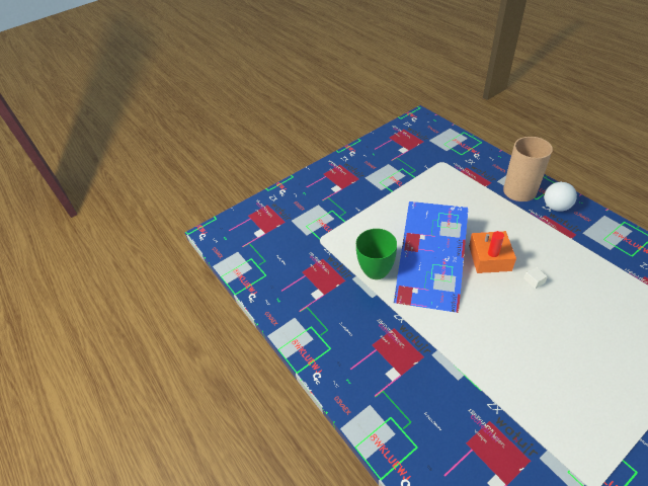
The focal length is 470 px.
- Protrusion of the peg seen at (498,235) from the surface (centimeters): 4.7
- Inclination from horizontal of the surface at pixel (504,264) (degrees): 89
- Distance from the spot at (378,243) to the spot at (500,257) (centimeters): 21.4
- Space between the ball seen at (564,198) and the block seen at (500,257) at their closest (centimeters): 12.9
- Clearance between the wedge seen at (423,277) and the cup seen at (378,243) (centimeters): 1.1
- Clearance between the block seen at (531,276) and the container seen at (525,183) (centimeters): 18.7
